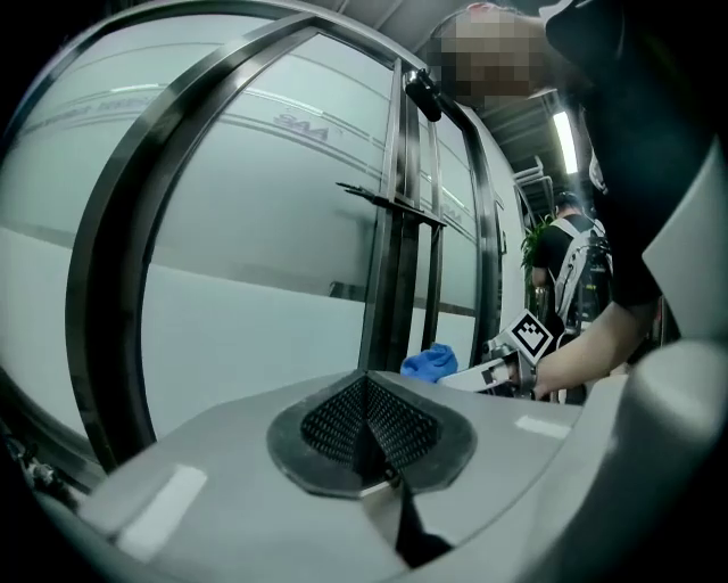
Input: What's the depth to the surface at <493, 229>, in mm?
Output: Roughly 964 millimetres from the viewpoint.
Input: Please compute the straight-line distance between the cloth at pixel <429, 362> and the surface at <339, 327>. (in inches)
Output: My estimate is 12.0 inches.
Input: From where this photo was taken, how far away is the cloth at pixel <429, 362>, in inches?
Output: 8.7 inches from the camera.
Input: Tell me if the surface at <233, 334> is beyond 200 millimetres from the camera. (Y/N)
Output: Y
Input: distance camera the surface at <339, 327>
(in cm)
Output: Somewhere near 47.9 centimetres.
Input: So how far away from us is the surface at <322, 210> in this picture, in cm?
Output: 46.0 centimetres from the camera.
